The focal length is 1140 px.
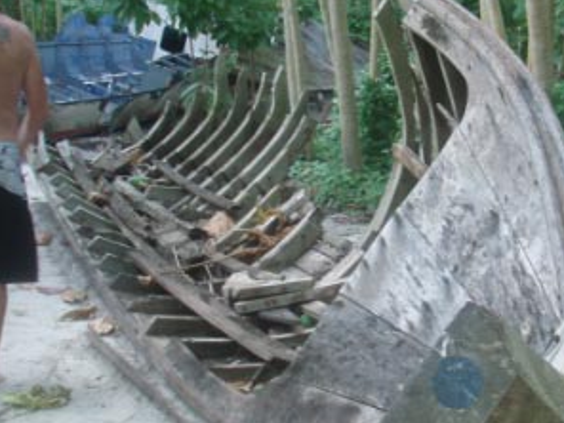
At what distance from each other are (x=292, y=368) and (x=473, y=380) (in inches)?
59.1

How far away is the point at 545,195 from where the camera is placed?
12.0 feet

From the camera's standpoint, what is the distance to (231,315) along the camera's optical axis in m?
5.44

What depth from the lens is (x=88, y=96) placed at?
12977mm

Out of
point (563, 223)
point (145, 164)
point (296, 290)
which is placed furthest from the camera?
point (145, 164)

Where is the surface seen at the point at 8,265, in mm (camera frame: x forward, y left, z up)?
(4413, 1029, -207)

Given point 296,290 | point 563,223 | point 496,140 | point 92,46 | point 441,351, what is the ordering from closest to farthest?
point 441,351
point 563,223
point 496,140
point 296,290
point 92,46

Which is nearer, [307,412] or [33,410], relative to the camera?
[307,412]

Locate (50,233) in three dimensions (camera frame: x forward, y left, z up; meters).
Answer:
(7.59, 1.50, -0.15)

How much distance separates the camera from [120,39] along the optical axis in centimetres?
1589

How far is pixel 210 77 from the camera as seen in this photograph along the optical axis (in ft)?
37.9

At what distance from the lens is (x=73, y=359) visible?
5029mm

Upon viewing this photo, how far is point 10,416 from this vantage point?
14.1ft

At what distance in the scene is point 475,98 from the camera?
4.51 m

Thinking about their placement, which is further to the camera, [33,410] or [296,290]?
[296,290]

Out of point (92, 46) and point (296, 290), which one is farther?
point (92, 46)

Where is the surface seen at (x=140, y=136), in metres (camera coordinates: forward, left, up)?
(11.60, 1.41, 0.75)

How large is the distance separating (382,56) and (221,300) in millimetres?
6519

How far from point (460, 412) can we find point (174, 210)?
643 centimetres

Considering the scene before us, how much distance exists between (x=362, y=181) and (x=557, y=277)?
5.75 m

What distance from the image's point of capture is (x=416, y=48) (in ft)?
18.3

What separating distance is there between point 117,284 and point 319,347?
7.32ft

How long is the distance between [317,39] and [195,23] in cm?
528
